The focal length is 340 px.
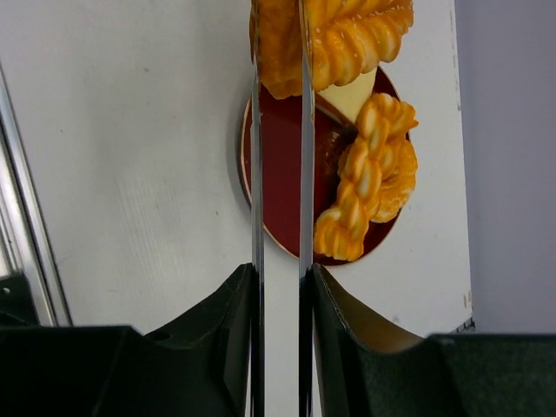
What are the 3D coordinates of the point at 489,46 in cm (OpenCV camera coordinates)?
(38.2, -31.3, 63.0)

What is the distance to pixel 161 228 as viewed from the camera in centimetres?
35.5

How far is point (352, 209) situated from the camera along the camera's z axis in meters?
0.437

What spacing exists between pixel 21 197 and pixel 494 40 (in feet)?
2.492

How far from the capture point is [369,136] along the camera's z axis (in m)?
0.433

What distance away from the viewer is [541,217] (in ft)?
2.039

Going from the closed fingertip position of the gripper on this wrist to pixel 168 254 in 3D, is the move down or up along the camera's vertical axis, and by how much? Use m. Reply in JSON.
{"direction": "down", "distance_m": 0.026}

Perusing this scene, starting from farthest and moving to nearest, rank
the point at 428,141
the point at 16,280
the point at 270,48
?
the point at 428,141
the point at 16,280
the point at 270,48

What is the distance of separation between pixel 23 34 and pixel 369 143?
36.3 cm

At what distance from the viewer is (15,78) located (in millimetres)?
279

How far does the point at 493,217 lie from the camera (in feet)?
2.271

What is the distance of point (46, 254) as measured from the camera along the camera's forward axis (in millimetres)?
298

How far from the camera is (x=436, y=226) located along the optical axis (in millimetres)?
642

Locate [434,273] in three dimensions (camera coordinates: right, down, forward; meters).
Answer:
(0.287, 0.113, 0.651)

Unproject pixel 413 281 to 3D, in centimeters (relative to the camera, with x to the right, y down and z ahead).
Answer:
(23.2, 12.1, 61.3)

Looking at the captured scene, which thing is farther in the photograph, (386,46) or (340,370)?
(386,46)

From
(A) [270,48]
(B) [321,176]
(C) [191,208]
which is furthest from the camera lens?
(B) [321,176]

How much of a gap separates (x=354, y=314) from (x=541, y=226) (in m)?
0.706

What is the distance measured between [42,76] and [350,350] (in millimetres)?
348

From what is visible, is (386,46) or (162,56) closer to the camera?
(386,46)

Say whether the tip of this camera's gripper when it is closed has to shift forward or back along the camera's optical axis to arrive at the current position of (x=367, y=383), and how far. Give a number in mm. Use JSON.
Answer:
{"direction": "back", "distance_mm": 98}

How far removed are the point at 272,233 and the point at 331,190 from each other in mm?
113

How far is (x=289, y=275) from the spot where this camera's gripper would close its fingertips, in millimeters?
311

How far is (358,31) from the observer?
0.769 ft

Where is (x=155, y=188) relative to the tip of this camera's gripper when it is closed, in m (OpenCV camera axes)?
(-0.132, -0.043, 0.199)

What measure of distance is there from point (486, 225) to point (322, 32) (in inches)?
25.37

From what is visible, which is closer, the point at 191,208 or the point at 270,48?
the point at 270,48
